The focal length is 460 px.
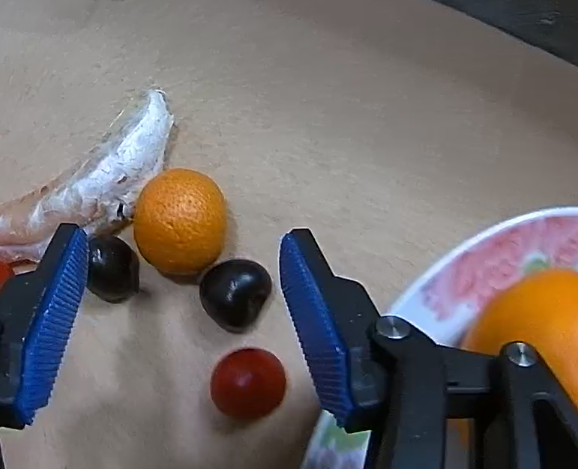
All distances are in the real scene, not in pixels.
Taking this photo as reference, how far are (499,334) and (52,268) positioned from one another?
0.374ft

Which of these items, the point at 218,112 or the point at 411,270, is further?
the point at 218,112

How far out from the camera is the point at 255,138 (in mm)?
187

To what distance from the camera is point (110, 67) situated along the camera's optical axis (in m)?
0.200

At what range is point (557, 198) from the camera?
0.179m

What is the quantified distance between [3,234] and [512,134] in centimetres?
21.5

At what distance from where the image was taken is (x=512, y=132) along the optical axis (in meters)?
0.189

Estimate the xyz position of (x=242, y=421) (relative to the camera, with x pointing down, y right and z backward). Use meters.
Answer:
(0.065, -0.013, -0.151)

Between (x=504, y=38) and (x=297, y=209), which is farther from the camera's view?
(x=504, y=38)

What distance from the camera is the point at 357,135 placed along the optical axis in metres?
0.188

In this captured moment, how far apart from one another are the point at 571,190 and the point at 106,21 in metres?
0.245

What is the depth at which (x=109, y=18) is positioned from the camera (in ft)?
0.691

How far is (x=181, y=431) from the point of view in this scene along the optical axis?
0.490 ft

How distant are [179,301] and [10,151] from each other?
0.109 metres

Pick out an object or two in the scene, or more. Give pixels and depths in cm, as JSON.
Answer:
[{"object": "small tomato", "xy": [247, 383], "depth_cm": 13.8}, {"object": "flowered plate", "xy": [543, 240], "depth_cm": 14.7}, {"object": "small mandarin", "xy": [181, 219], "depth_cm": 14.6}, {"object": "dark cherry", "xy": [235, 293], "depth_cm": 15.1}]

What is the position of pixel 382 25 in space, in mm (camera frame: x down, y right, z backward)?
(-98, 50, -208)

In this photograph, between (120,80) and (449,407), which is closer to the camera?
(449,407)

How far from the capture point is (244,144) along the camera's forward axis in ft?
0.612
